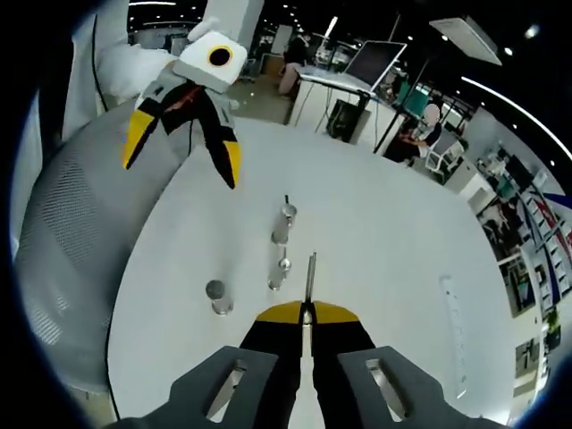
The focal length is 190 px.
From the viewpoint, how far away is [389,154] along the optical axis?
1990 millimetres

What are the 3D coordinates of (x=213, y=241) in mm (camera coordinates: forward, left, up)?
(244, 116, -32)

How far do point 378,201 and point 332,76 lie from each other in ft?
1.77

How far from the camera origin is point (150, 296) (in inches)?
6.60

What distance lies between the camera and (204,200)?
282 millimetres

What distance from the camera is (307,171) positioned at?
402 millimetres

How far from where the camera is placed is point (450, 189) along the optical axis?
239.4 centimetres

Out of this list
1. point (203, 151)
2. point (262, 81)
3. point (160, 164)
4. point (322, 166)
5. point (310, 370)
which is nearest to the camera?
point (310, 370)

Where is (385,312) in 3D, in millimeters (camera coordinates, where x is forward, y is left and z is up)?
(242, -135, -143)

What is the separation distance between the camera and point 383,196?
43.4cm

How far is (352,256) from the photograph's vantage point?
0.29 m

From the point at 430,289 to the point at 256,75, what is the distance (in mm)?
5179

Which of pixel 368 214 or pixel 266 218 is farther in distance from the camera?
pixel 368 214

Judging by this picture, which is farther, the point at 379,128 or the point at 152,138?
the point at 379,128

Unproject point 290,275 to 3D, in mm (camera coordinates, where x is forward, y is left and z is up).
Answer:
(246, 8, -76)

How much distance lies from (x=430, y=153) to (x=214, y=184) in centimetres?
239.4

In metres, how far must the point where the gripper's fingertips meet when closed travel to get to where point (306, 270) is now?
0.13

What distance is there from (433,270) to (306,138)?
1.558 feet

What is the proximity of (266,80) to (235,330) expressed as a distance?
5061 mm

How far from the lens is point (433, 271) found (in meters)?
0.32

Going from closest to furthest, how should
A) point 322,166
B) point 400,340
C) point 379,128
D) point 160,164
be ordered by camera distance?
point 400,340 → point 160,164 → point 322,166 → point 379,128

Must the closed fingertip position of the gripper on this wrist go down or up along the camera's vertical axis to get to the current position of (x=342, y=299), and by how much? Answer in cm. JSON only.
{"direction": "down", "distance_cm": 5.1}

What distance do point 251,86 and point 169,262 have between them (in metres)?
4.21

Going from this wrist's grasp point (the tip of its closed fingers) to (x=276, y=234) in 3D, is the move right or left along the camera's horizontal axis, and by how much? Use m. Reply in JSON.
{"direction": "left", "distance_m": 0.032}

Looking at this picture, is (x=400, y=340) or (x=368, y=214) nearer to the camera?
(x=400, y=340)

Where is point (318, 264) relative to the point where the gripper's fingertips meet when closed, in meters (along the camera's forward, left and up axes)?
(0.142, -0.027, -0.005)

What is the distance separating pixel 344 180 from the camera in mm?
423
